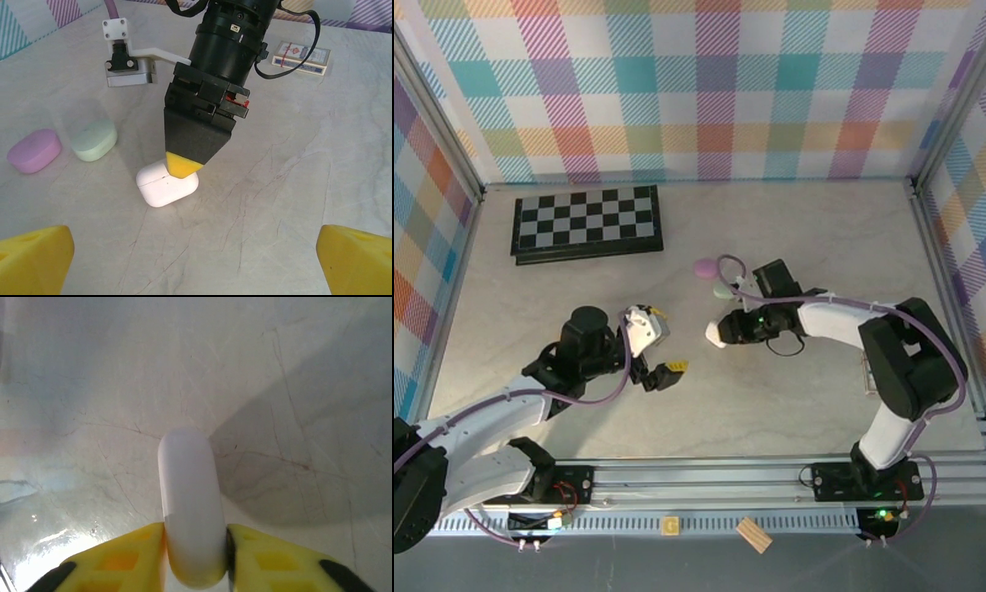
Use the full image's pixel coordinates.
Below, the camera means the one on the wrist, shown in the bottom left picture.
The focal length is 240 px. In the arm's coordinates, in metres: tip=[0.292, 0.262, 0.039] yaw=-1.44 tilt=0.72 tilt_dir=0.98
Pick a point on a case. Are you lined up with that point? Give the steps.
Case: pixel (190, 499)
Where the gripper would land if lowered vertically: (197, 536)
Error right in the image ~ 0.004 m
Error up in the image ~ 0.017 m
Image right, in the arm's axes = (cos(yaw), sin(yaw)) = (cos(-1.44), sin(-1.44)) = (0.130, -0.991)
Image up, in the arm's axes = (-sin(yaw), cos(yaw)) = (0.991, 0.130)
Move = error right * image right + error up * image up = 0.004 * (0.130, -0.991) + 0.017 * (0.991, 0.130) = (0.017, -0.002) m
Target = tip + move = (0.292, 0.262) + (0.017, -0.002) = (0.309, 0.260) m
Distance to move = sqrt(0.017**2 + (-0.002)**2) = 0.017 m
Lined up (within 0.02 m)? 0.017 < 0.02, so yes
